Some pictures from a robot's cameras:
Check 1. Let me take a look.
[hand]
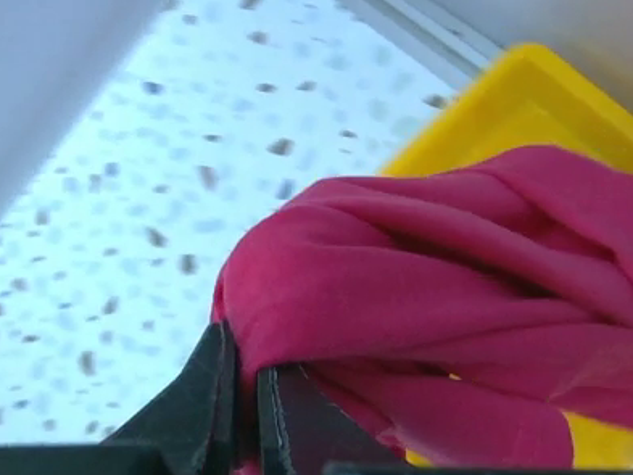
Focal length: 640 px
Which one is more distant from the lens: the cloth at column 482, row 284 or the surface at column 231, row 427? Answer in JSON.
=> {"result": "cloth at column 482, row 284"}
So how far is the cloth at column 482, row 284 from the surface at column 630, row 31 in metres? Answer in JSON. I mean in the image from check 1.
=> {"result_m": 0.270}
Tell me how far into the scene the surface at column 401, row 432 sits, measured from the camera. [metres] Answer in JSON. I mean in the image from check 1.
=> {"result_m": 0.140}
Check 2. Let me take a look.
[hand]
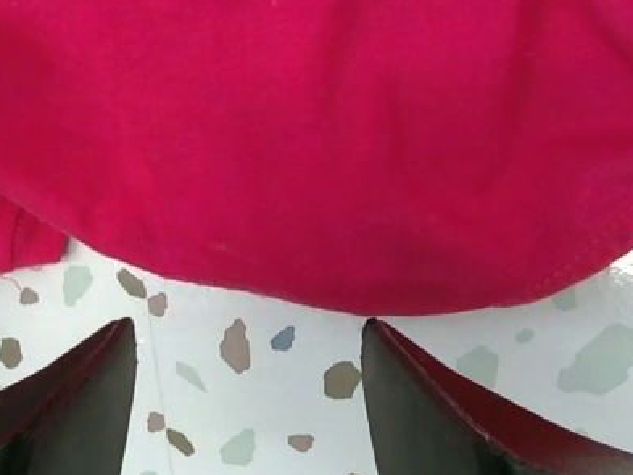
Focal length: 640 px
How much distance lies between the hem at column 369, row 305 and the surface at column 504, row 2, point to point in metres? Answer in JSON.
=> {"result_m": 0.091}
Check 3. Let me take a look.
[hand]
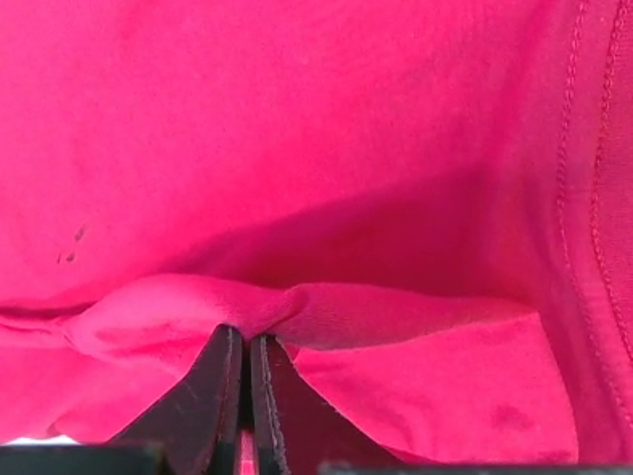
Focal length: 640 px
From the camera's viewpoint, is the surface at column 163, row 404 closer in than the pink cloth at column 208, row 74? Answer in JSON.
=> {"result": true}
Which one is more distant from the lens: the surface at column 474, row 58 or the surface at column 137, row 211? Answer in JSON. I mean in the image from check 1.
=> {"result": "surface at column 137, row 211"}
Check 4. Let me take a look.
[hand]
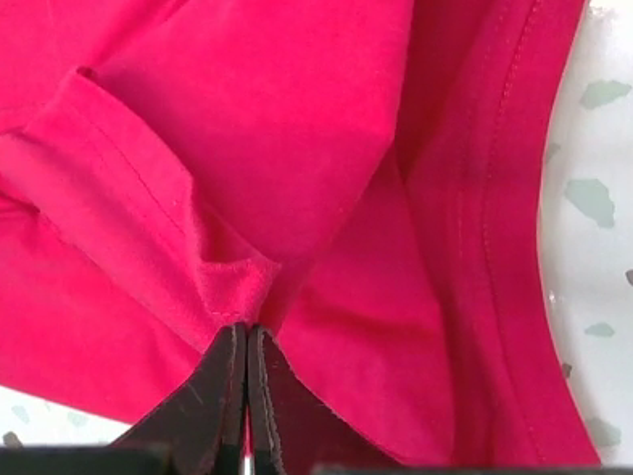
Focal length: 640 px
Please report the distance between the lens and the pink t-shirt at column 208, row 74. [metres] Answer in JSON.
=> {"result_m": 0.218}
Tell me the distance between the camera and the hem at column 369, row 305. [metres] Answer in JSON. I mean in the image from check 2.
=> {"result_m": 0.196}
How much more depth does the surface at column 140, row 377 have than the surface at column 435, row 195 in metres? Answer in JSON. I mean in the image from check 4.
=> {"result_m": 0.075}
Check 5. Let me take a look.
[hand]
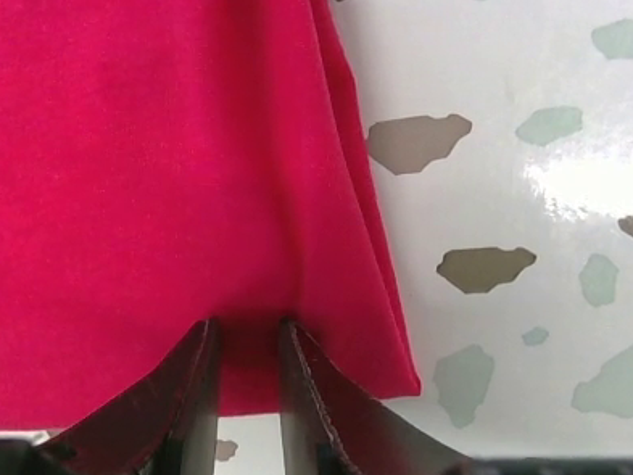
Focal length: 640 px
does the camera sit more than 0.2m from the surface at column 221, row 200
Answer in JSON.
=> {"result": false}
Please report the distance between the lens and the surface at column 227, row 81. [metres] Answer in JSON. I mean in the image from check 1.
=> {"result_m": 0.579}
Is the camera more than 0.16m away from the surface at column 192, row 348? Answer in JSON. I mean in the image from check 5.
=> {"result": false}
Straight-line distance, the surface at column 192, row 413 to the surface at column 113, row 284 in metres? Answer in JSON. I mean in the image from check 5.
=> {"result_m": 0.058}
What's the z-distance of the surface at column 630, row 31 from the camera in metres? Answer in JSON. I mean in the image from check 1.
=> {"result_m": 0.356}
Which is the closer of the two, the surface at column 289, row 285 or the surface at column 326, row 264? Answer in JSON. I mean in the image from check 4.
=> {"result": "surface at column 289, row 285"}
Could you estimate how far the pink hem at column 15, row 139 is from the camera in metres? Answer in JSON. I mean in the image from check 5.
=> {"result_m": 0.139}
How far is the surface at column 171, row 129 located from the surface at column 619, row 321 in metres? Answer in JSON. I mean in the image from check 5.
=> {"result_m": 0.101}
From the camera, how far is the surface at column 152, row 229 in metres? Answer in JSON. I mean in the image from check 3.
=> {"result_m": 0.256}
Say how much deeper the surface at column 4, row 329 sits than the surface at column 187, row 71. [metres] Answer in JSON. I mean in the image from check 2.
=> {"result_m": 0.060}
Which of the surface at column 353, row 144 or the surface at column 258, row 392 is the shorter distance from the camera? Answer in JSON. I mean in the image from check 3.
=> {"result": "surface at column 258, row 392"}
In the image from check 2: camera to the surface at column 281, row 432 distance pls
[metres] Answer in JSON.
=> {"result_m": 0.230}
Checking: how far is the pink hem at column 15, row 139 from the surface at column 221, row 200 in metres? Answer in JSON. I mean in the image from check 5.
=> {"result_m": 0.050}
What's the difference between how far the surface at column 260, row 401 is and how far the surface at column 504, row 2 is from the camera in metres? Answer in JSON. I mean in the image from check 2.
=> {"result_m": 0.058}
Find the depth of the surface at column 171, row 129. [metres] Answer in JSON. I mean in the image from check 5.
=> {"result_m": 0.132}
